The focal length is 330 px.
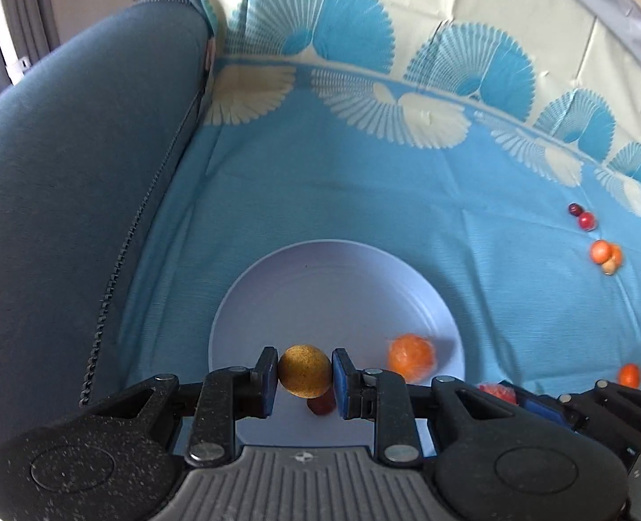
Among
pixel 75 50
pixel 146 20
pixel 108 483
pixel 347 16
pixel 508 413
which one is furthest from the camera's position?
pixel 347 16

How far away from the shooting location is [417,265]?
0.316m

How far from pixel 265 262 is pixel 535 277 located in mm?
310

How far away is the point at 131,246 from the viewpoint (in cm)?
24.8

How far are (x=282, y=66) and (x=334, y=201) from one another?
0.863 ft

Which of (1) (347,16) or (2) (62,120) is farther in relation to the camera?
(1) (347,16)

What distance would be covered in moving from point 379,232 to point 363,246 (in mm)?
54

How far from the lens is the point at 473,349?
265 mm

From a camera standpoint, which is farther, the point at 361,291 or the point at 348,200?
the point at 348,200

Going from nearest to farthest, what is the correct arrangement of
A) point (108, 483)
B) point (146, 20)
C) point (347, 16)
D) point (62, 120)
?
point (108, 483), point (62, 120), point (146, 20), point (347, 16)

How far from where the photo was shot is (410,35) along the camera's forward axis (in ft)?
1.385

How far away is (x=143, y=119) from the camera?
257mm

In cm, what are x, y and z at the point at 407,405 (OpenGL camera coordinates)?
(2.3, -3.8, -7.9)

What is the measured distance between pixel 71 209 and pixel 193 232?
0.433 ft

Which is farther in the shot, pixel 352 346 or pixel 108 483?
pixel 352 346

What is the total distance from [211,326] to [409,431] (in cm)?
20.5

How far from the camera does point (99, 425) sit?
5.7 cm

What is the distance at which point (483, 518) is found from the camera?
3.7 centimetres

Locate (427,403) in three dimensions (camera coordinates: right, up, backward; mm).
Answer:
(33, -43, -89)

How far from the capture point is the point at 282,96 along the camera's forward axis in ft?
1.463

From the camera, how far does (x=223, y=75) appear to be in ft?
1.403

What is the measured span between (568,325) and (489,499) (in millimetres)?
372

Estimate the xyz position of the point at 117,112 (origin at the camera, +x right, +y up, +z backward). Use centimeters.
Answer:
(-17.0, 12.8, -22.2)
